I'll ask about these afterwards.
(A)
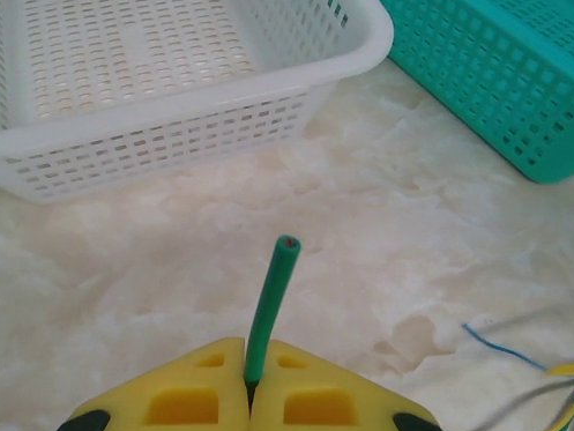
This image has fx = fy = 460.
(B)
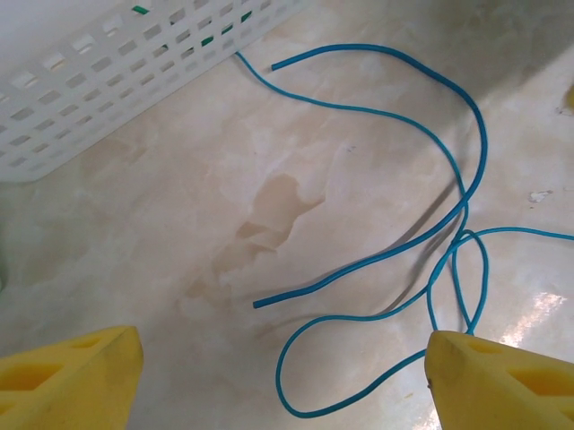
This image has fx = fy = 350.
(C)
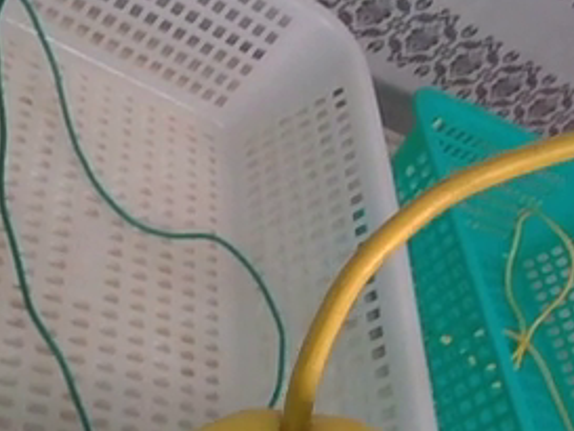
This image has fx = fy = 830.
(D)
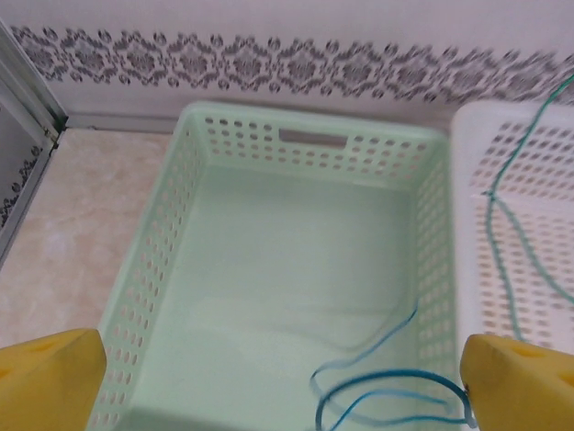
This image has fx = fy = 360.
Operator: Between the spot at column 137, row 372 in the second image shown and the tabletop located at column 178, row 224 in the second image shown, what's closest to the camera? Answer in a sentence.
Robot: Out of the spot at column 137, row 372 in the second image shown and the tabletop located at column 178, row 224 in the second image shown, closest to the camera is the spot at column 137, row 372 in the second image shown.
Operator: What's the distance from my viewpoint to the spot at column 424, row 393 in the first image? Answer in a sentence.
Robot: The depth of the spot at column 424, row 393 in the first image is 10.0in.
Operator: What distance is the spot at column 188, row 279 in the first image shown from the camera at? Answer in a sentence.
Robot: The estimated depth of the spot at column 188, row 279 in the first image shown from the camera is 10.7in.
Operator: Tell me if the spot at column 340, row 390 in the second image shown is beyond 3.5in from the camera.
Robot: yep
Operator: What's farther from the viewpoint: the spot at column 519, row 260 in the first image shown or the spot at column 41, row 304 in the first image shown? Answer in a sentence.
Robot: Out of the spot at column 519, row 260 in the first image shown and the spot at column 41, row 304 in the first image shown, the one further from the camera is the spot at column 519, row 260 in the first image shown.
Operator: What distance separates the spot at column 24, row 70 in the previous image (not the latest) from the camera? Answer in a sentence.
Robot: The spot at column 24, row 70 in the previous image (not the latest) is at a depth of 18.1in.
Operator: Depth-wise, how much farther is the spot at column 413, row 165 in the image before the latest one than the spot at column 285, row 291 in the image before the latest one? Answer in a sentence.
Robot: With the spot at column 285, row 291 in the image before the latest one set to zero depth, the spot at column 413, row 165 in the image before the latest one sits at 3.2in.
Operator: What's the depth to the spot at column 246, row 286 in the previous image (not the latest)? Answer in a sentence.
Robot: The z-distance from the camera to the spot at column 246, row 286 in the previous image (not the latest) is 19.0in.
